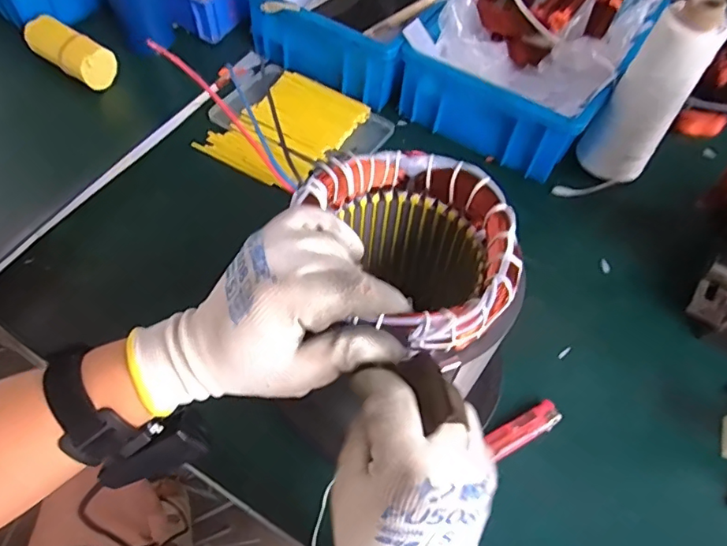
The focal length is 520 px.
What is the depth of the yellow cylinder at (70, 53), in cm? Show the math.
Edges: (25, 25), (115, 78)
True size ≈ 12.3 cm
Apparent size = √((115 − 25)² + (78 − 25)²) = 104 px
Distance = focal length × true size / apparent size = 520 × 12.3 / 104 = 61.5 cm
